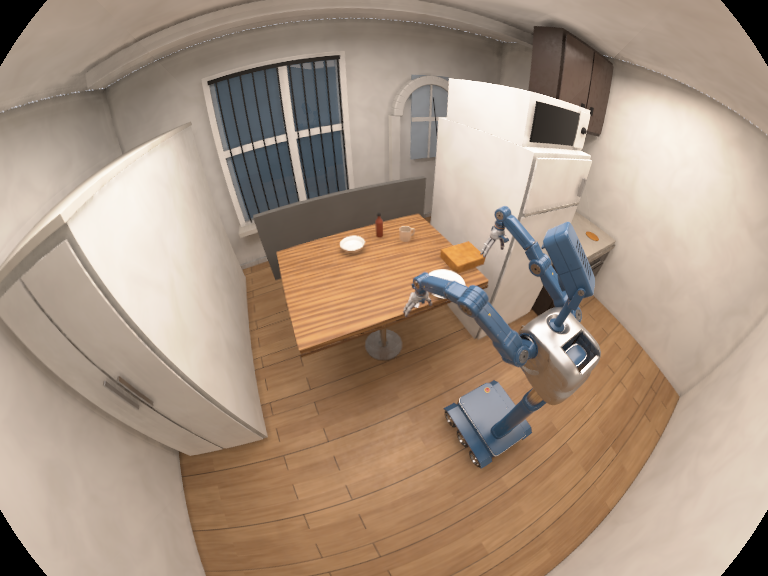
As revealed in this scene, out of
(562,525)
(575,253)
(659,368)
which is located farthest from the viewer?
(659,368)

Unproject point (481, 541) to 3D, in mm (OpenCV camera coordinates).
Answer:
(716, 1862, 1236)

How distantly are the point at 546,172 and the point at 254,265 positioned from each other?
11.776 ft

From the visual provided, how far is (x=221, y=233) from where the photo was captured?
2562 mm

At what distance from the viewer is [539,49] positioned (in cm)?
138.0

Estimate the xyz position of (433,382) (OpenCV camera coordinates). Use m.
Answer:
(0.442, 0.844, 2.259)

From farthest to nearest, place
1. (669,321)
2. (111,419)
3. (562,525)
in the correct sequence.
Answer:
1. (669,321)
2. (562,525)
3. (111,419)

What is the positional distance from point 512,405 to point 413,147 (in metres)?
3.253

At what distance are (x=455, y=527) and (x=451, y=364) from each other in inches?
57.71

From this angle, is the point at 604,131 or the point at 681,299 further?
the point at 604,131

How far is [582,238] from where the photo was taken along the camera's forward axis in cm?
236.9

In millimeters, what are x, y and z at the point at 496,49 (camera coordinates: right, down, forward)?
(1667, -3534, 2583)

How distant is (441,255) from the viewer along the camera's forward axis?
182.1cm

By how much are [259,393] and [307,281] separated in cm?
130.3

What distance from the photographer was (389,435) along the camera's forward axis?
1928 millimetres

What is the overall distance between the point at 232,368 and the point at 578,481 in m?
3.030

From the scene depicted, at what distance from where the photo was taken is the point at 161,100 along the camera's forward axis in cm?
160.2

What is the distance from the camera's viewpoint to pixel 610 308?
268.2 cm

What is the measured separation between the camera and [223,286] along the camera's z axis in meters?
2.201

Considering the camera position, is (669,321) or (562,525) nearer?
(562,525)

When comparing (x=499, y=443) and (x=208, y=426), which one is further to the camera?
(x=499, y=443)

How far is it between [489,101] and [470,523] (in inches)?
117.03

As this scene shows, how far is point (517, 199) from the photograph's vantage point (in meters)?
1.523
